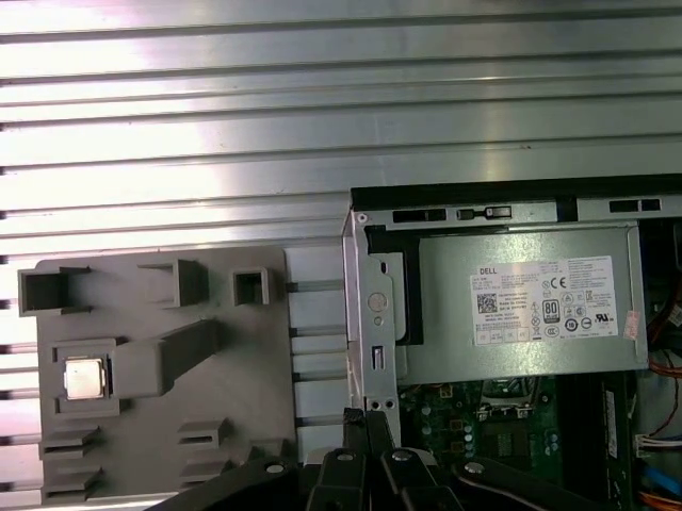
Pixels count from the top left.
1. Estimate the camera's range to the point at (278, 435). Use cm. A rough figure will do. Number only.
37
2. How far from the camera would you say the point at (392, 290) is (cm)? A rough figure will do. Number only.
21
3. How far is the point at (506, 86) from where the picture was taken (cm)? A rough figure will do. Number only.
39
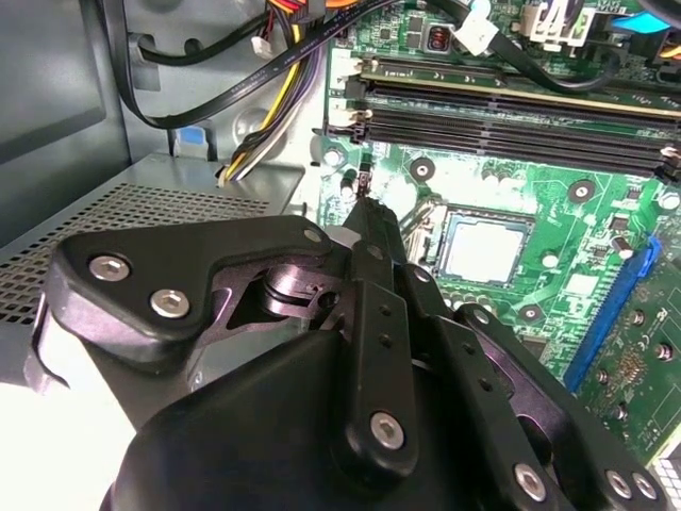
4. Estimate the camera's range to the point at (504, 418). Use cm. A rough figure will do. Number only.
8
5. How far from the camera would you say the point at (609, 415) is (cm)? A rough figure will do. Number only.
21
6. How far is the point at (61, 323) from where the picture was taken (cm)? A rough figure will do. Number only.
7
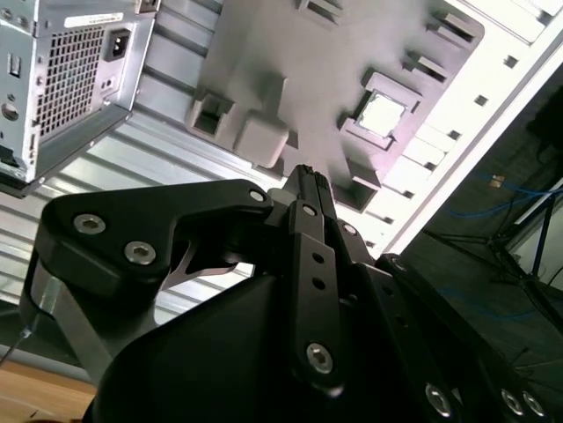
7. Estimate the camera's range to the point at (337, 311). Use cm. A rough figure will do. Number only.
8
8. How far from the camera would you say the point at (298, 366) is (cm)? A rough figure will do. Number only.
6
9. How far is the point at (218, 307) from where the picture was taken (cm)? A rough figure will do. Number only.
7
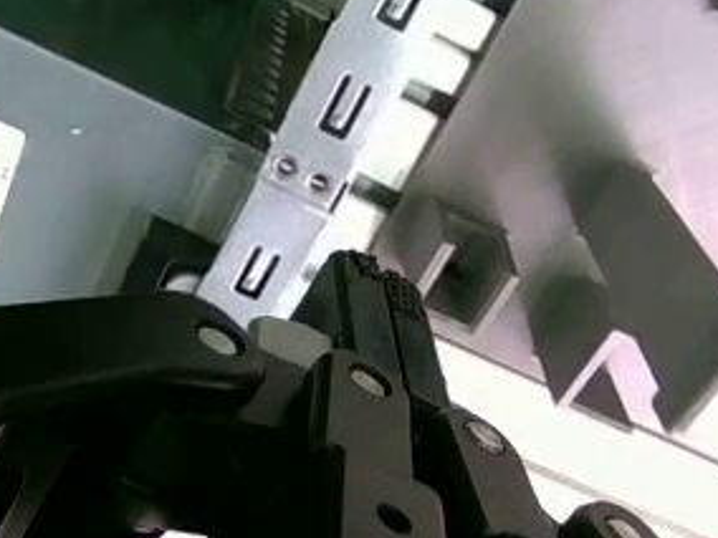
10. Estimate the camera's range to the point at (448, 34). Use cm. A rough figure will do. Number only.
36
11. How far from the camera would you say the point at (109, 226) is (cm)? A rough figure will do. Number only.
21
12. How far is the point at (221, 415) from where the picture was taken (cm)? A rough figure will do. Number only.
11
